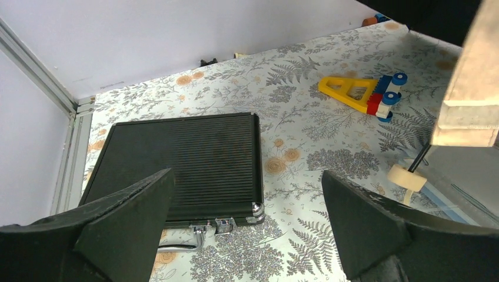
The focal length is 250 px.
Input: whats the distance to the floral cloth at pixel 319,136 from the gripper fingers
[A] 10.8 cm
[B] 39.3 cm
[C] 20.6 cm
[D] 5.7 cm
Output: [B] 39.3 cm
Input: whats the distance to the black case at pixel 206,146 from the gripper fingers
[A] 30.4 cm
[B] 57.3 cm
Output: [A] 30.4 cm
